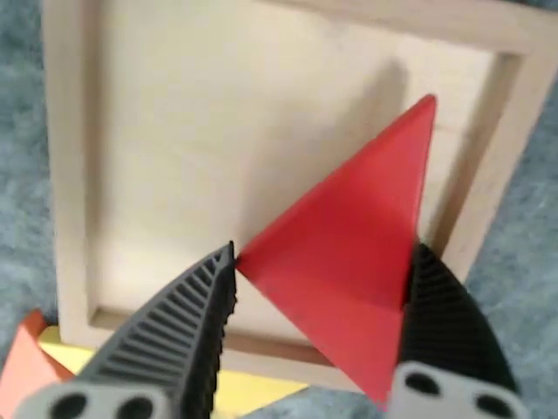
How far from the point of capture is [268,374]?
0.14 m

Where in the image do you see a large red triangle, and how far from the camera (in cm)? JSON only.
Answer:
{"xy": [349, 263], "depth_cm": 10.8}

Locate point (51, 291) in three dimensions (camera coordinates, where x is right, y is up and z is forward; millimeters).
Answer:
(-72, -29, 132)

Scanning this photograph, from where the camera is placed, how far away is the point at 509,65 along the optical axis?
90 mm

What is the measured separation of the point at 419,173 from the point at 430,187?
17 millimetres

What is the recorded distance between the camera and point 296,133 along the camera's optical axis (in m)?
0.10

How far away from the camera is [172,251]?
0.12m

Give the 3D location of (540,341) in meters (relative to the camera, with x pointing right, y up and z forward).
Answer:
(0.091, -0.046, 0.134)

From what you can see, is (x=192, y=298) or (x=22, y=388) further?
(x=22, y=388)

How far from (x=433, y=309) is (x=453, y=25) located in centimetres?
6.3

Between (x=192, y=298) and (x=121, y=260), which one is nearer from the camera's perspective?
(x=192, y=298)

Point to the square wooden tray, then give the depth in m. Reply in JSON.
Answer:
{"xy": [65, 175], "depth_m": 0.103}

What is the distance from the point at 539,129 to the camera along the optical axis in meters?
0.10

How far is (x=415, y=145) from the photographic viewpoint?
0.09 meters

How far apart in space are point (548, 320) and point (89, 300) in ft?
0.49

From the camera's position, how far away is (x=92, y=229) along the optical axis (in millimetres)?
115

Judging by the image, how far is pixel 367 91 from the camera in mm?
99

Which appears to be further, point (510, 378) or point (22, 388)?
point (22, 388)
